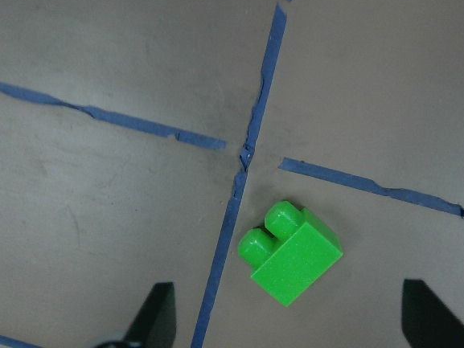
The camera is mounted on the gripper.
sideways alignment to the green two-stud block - right: 9 millimeters
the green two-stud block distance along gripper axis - 113 millimeters
